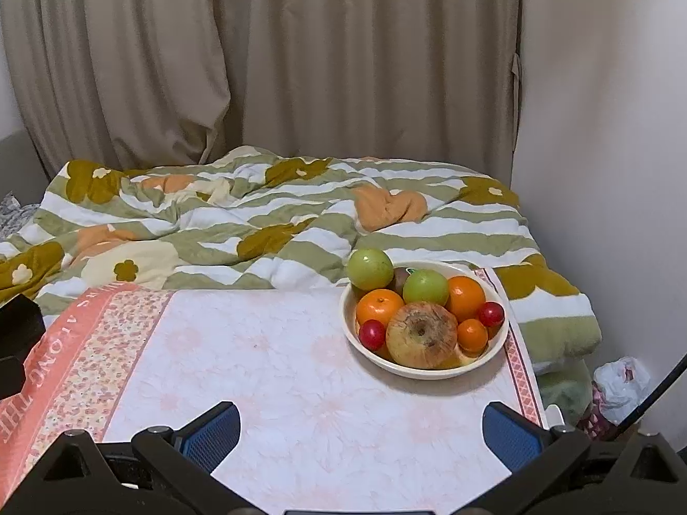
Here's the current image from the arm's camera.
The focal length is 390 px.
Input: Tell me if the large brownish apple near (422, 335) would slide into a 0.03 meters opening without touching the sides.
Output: No.
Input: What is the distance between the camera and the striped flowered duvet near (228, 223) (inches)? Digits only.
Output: 39.4
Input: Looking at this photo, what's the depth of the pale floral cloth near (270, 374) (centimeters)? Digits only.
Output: 42.2
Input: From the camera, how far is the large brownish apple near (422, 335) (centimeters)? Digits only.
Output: 38.0
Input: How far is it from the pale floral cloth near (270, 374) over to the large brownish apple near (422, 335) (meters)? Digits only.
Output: 0.172
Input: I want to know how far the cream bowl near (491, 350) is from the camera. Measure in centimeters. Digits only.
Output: 39.7
